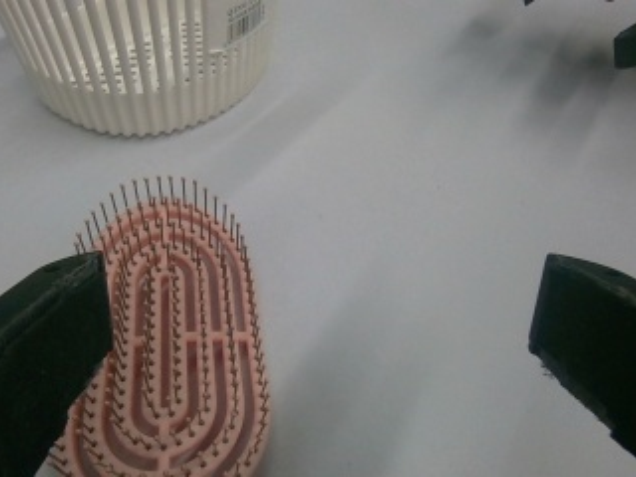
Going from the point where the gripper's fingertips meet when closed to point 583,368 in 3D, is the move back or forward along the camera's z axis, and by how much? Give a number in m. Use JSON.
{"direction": "back", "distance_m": 0.031}

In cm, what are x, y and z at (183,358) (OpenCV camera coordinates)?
(-4.9, 4.4, 15.3)

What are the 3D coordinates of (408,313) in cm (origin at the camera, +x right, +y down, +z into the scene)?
(4.0, 3.3, 19.7)

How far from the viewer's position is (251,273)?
19.3 centimetres

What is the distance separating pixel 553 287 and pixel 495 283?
0.438 feet

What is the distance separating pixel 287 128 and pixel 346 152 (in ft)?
0.12

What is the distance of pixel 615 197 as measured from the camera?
26.7cm

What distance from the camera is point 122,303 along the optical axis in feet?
0.53

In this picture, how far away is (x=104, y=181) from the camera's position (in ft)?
0.68

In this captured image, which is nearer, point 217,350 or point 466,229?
point 217,350

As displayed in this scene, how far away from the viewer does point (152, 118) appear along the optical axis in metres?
0.22

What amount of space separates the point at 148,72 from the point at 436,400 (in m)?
0.19

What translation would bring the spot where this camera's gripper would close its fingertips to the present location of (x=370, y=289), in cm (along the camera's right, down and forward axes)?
(2.4, 1.6, 8.7)

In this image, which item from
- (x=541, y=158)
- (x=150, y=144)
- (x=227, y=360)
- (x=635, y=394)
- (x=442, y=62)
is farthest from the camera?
(x=442, y=62)

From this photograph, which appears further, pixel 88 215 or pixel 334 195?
pixel 334 195

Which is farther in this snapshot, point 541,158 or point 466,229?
point 541,158

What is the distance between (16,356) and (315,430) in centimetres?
12.4

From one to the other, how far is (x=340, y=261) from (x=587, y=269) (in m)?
0.13

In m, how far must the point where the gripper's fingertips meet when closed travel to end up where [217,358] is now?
0.07

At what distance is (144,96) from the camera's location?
20.4cm

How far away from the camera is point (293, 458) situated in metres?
0.15

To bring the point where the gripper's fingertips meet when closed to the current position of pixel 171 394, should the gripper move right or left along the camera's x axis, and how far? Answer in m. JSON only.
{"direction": "left", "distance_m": 0.050}

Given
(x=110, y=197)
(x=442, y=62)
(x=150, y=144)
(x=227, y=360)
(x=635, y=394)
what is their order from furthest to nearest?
(x=442, y=62), (x=150, y=144), (x=110, y=197), (x=227, y=360), (x=635, y=394)

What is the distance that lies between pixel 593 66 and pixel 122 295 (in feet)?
1.25

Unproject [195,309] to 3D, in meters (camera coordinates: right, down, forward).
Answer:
(-0.048, 0.028, 0.165)

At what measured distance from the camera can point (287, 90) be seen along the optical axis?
0.901 ft

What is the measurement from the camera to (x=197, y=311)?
6.50 inches
